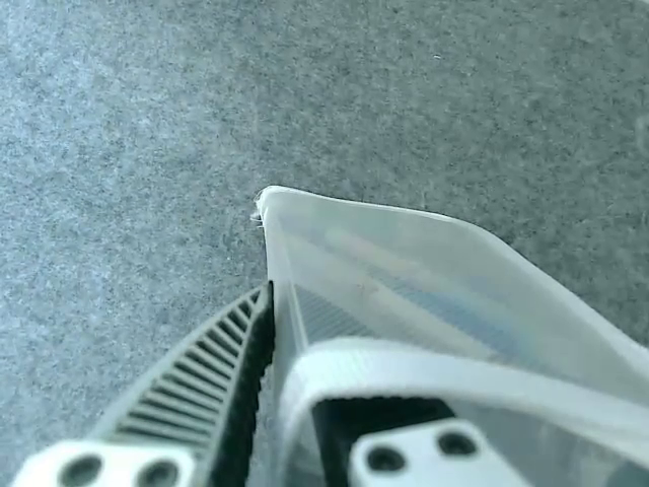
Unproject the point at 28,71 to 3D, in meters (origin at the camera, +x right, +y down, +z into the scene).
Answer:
(-0.207, -0.122, 0.322)

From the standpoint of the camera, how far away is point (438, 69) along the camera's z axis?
0.349m

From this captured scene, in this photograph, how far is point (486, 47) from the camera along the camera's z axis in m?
0.359

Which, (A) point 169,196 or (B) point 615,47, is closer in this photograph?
(A) point 169,196

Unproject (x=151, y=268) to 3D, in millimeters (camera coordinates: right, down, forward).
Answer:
(-107, 14, 286)

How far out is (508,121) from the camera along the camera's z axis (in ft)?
1.115

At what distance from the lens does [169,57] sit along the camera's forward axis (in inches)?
13.13

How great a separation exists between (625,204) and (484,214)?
10.5 centimetres

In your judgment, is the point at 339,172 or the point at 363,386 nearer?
the point at 363,386

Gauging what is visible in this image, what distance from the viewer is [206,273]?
28.8 centimetres

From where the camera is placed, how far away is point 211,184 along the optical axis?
306 millimetres

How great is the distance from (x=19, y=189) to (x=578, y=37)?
428 mm

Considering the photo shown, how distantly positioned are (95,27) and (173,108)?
90mm

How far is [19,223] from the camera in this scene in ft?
0.948

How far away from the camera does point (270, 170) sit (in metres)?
0.312

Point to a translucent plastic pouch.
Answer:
[406,263]

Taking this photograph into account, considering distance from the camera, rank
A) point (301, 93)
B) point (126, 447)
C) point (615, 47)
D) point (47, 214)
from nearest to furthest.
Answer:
1. point (126, 447)
2. point (47, 214)
3. point (301, 93)
4. point (615, 47)

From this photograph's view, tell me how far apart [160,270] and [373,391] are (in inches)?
8.87
